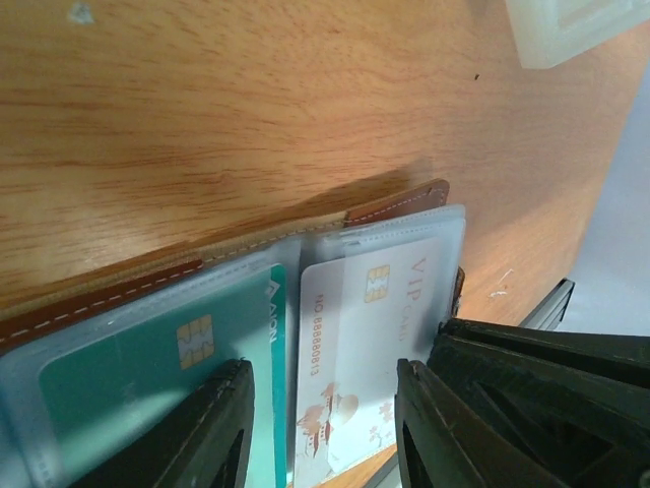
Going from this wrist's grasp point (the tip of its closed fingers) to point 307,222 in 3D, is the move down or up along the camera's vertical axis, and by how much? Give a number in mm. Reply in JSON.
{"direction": "up", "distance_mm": 39}

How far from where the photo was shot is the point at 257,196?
3.75 inches

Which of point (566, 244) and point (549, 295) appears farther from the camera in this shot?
point (549, 295)

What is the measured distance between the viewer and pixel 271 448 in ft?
0.379

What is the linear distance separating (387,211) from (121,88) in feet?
0.260

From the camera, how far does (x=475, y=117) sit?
17.2 cm

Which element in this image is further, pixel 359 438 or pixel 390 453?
pixel 390 453

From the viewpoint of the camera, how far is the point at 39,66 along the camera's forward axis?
0.187 feet

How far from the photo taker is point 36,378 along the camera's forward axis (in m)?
0.061

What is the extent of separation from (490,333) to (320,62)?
0.341 ft

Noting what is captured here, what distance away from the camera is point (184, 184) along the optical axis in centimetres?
8.0

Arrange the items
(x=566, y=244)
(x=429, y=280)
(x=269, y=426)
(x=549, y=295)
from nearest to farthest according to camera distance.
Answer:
(x=269, y=426) < (x=429, y=280) < (x=566, y=244) < (x=549, y=295)

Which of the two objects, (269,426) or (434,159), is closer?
(269,426)

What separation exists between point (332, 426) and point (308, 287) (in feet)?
0.188

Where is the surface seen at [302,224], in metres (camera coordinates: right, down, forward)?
(-0.005, -0.004, 0.105)

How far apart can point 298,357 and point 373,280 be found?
31 millimetres

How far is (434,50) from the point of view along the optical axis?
13.1cm

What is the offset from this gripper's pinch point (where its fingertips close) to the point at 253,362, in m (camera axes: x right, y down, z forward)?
(-0.018, -0.004, 0.003)

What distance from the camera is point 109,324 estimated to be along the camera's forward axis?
0.069 metres

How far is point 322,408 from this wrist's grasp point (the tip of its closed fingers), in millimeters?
35

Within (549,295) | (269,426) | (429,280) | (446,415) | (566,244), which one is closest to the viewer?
(446,415)

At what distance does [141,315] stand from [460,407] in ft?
0.196

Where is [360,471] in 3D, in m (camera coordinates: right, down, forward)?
(0.020, 0.118, 0.202)

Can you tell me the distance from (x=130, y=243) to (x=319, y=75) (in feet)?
0.193

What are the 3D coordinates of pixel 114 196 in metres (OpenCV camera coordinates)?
(-0.037, -0.008, 0.071)

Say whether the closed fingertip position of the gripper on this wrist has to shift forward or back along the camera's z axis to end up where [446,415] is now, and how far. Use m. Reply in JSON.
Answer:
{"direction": "back", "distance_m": 0.027}

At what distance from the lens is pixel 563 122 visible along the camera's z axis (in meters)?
0.283
